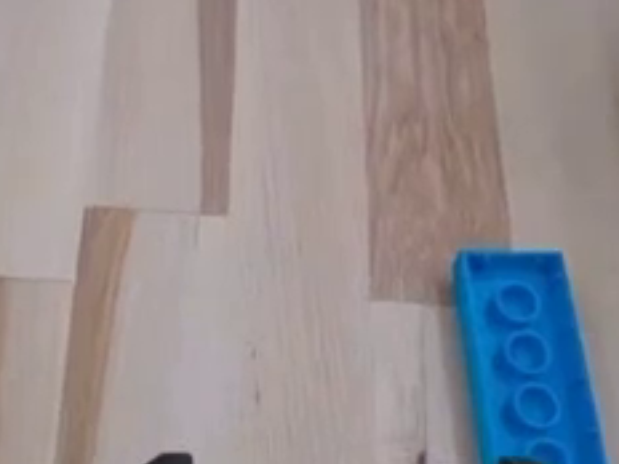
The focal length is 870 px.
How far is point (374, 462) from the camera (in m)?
0.241
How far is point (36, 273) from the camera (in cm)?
25.3
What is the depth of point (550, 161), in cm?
29.1
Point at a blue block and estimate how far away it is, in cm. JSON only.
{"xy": [526, 374], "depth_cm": 24.4}
